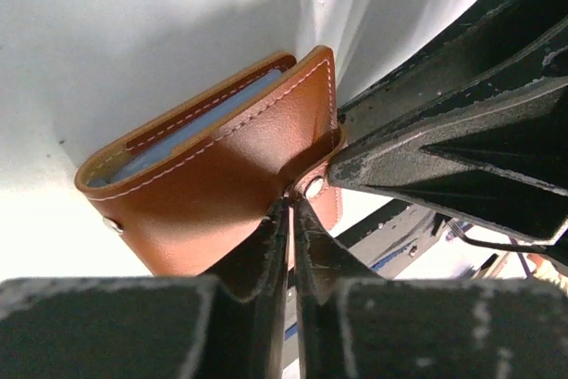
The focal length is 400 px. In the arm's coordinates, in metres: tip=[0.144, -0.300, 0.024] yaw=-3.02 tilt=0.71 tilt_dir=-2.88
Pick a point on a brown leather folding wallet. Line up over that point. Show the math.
Brown leather folding wallet: pixel (183, 183)
Where the gripper would land: (262, 182)
Gap right in the image ~ -0.035 m
Gap up in the image ~ 0.036 m
Image right, in the arm's axes = (cos(yaw), sin(yaw)) = (cos(-3.02), sin(-3.02)) = (-0.993, -0.121)
Image up, in the arm's axes = (-sin(yaw), cos(yaw)) = (0.121, -0.993)
Move = gap right * image right + gap up * image up = -0.035 * (-0.993, -0.121) + 0.036 * (0.121, -0.993) = (0.039, -0.032) m
New position = tip + move = (0.144, -0.300) + (0.039, -0.032) = (0.183, -0.332) m
Length of the move = sqrt(0.039**2 + (-0.032)**2) = 0.050 m
Lined up to begin with (within 0.02 m)? 0.050 >= 0.02, so no
